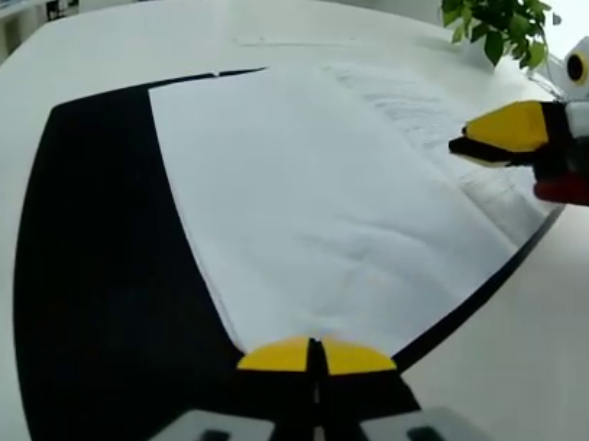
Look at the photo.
The z-distance from the camera to pixel x=356, y=260 is 156 millimetres.
Pixel x=350, y=324 is at a depth of 133 millimetres.
The photo places pixel x=417, y=125 at a depth of 268 millimetres.
Checking pixel x=204, y=255 against pixel x=213, y=65, the farther from the camera turns out to be pixel x=213, y=65.
The z-distance from the camera to pixel x=404, y=323 is 136 millimetres.
